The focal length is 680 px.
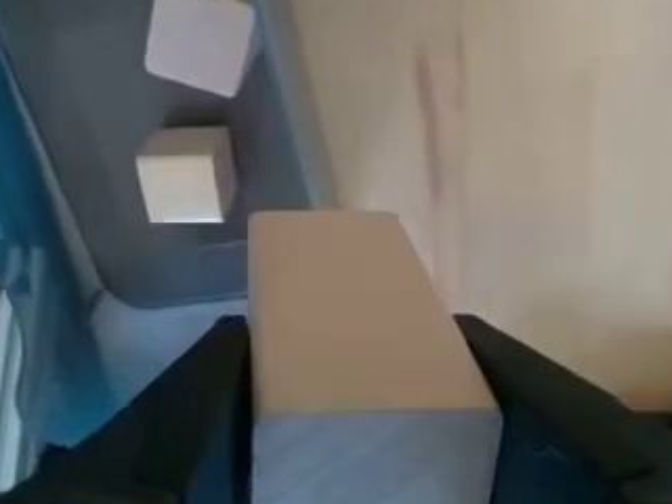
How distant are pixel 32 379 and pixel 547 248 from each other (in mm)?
229

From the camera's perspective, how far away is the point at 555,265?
302mm

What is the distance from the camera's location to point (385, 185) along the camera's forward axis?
29.1 cm

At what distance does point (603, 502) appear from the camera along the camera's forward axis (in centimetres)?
6.5

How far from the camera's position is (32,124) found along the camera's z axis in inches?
11.01

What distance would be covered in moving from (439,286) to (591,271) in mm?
65

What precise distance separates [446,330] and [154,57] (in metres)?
0.151

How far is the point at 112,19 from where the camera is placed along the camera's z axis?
26.1 cm

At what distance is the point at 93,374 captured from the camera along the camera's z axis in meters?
0.313

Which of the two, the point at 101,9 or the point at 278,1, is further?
the point at 101,9

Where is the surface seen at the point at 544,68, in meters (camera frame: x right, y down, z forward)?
(0.079, -0.070, 0.259)

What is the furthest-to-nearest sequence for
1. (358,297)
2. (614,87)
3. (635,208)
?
(635,208) → (614,87) → (358,297)

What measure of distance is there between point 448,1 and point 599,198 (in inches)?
4.04

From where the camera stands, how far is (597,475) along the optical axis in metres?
0.065

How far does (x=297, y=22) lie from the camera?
258 millimetres

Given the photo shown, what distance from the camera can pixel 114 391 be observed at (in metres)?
0.321

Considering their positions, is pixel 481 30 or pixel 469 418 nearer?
pixel 469 418

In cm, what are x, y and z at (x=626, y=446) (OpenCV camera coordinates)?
(2.7, 1.8, 6.5)

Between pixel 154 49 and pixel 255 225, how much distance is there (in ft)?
0.359

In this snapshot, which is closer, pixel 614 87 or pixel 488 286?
pixel 614 87

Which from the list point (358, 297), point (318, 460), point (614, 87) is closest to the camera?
point (318, 460)

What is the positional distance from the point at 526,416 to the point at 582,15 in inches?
8.25

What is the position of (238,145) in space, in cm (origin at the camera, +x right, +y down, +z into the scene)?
(-4.1, -4.5, 28.0)
